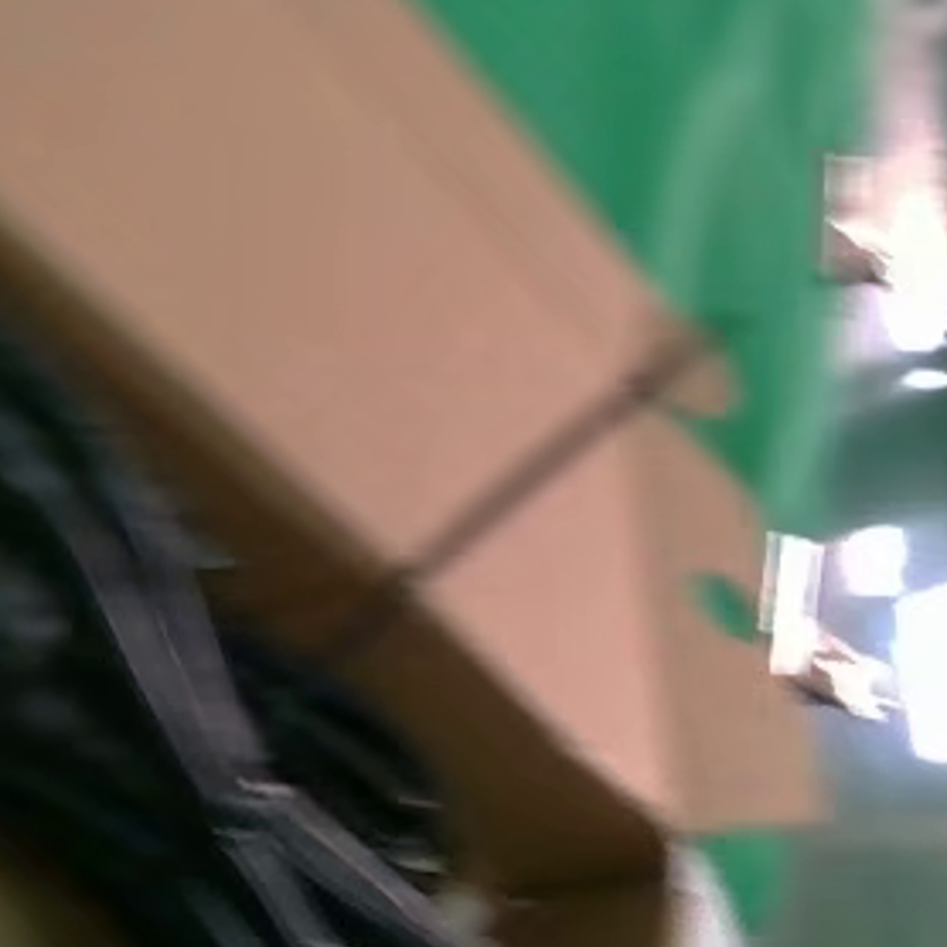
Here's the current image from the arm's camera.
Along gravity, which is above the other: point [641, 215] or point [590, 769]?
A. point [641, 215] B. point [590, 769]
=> B. point [590, 769]
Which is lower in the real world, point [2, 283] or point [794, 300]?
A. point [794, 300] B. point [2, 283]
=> A. point [794, 300]
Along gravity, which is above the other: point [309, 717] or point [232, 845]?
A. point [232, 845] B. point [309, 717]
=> A. point [232, 845]
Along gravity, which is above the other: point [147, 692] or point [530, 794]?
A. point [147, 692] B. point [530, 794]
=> A. point [147, 692]
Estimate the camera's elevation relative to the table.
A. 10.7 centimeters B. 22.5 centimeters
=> B. 22.5 centimeters
